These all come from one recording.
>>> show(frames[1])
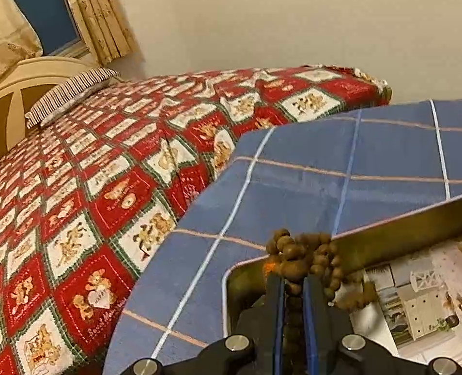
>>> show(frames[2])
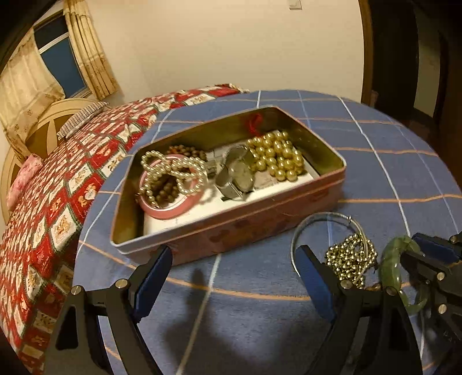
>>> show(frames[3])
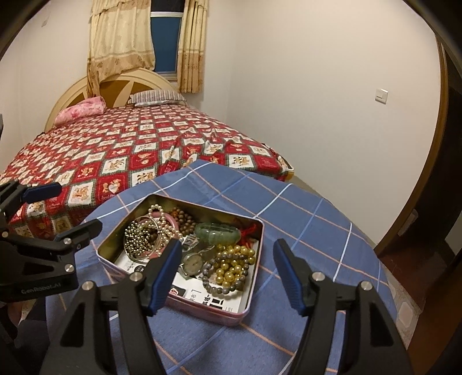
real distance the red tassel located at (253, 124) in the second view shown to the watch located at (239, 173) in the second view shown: 9.4 cm
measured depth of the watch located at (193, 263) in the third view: 21.8 cm
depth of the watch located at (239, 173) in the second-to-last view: 16.9 cm
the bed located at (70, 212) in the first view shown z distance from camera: 39.2 cm
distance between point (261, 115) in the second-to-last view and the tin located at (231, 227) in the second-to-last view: 17.0 cm
